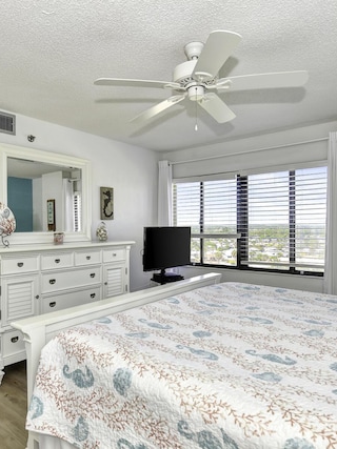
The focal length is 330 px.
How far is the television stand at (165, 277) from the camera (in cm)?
390.2
